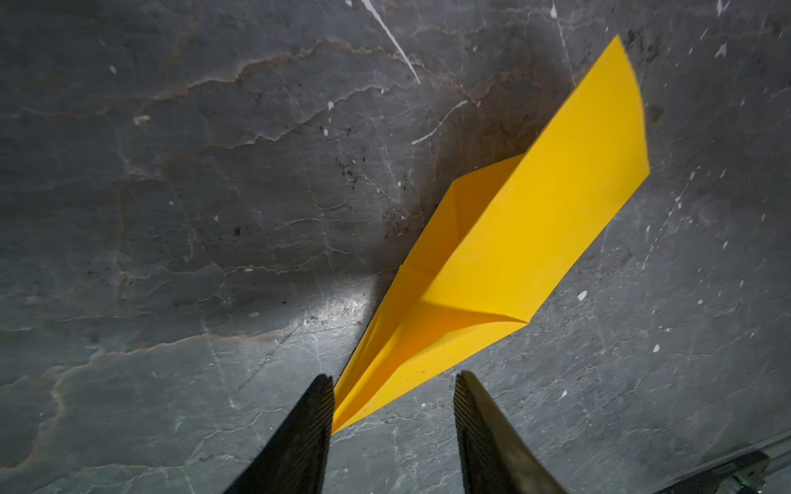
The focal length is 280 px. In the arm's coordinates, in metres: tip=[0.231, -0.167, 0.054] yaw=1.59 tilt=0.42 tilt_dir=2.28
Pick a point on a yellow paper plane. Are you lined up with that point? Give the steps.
Yellow paper plane: at (520, 217)
Where the gripper would land: (370, 345)
Offset right in the picture ~ 0.060 m
Offset up in the picture ~ 0.052 m
Picture right, in the arm's axes = (cos(yaw), sin(yaw)) = (cos(1.59), sin(1.59)) = (-0.019, 1.000)
Picture up, in the arm's axes = (-sin(yaw), cos(yaw)) = (-1.000, -0.019)
Move = offset right * picture right + offset up * picture up = 0.060 * (-0.019, 1.000) + 0.052 * (-1.000, -0.019) = (-0.053, 0.059) m
New position = tip + move = (0.231, -0.167) + (-0.053, 0.059) = (0.178, -0.108) m
Length of the move = sqrt((-0.053)**2 + 0.059**2) = 0.079 m
Lined up (within 0.02 m)? 0.079 >= 0.02, so no
